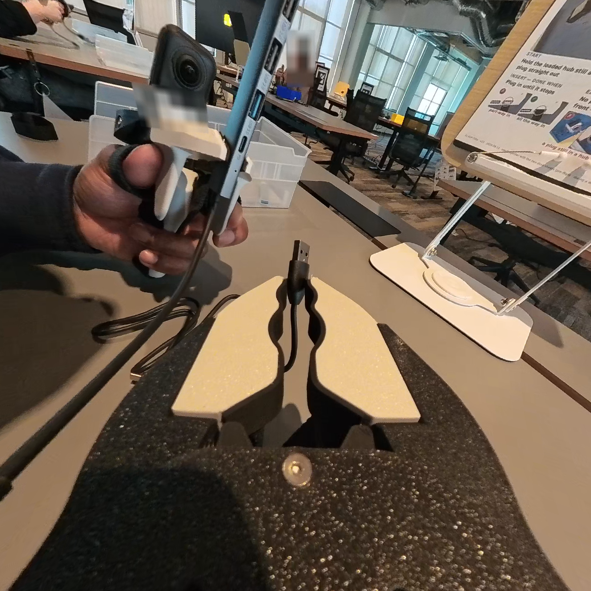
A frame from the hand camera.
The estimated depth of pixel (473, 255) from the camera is 270.0 centimetres.
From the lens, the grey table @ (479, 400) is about 24.2 centimetres away.
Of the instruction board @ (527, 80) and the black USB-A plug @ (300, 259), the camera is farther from the instruction board.
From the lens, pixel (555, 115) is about 30.0 centimetres away.
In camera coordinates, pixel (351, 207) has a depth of 54.7 centimetres.
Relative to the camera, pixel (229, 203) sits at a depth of 17.9 centimetres.
